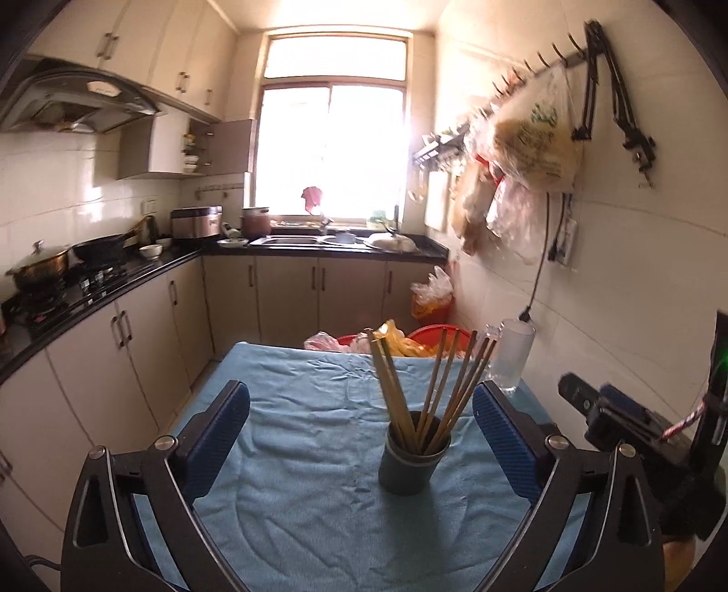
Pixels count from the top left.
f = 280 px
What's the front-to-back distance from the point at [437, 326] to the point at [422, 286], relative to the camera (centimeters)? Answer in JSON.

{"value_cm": 34}

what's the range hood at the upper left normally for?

It draws smoke, steam and cooking smells away from the stove.

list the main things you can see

table with cloth, sticks in a cup, stove, pots, range hood, cabinets, sink, window, hanging plastic bags, gripper fingers

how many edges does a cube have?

A cube has 12 edges.

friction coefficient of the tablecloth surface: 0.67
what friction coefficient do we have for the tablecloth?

The tablecloth's friction coefficient is 0.67.

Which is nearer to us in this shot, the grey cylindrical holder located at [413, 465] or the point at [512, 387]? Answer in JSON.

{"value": "grey cylindrical holder located at [413, 465]"}

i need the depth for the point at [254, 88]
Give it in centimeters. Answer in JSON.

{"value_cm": 156}

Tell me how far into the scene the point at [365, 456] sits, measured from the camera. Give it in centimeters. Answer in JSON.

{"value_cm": 39}

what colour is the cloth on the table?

light blue

